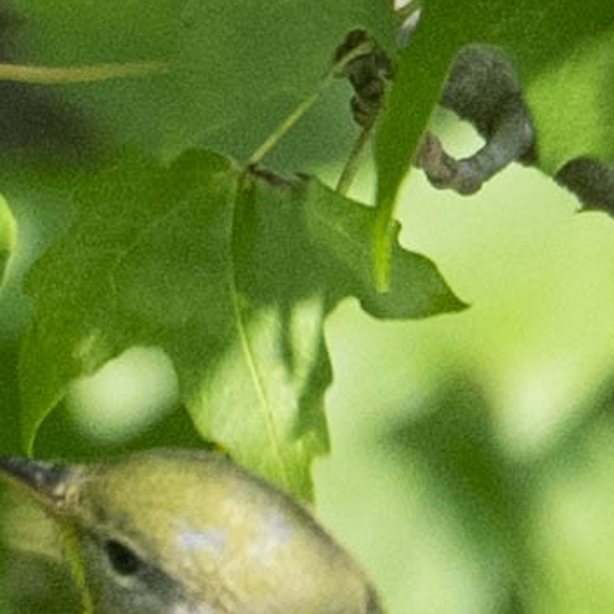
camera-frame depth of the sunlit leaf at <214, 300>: 402mm.
